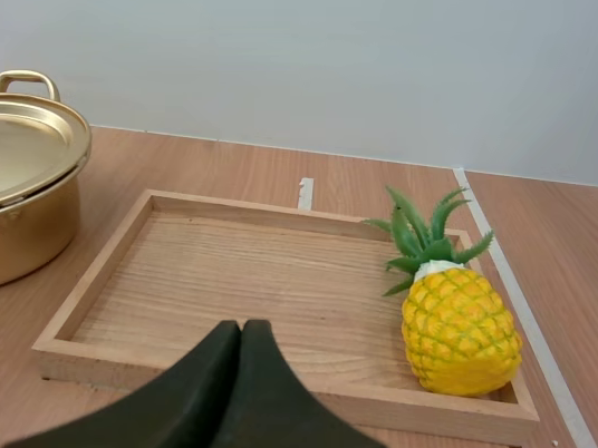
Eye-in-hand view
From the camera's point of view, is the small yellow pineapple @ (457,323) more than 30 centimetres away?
no
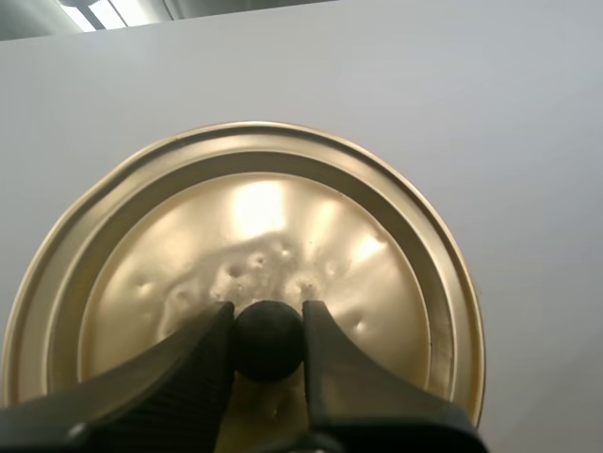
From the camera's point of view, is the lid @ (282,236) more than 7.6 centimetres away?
yes
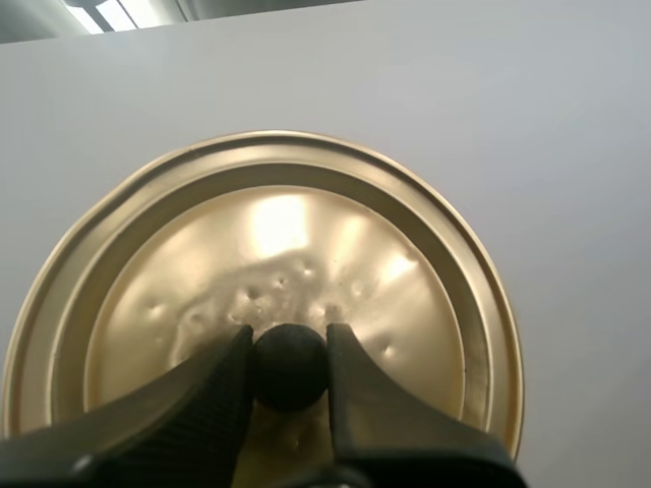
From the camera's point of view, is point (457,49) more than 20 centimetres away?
yes
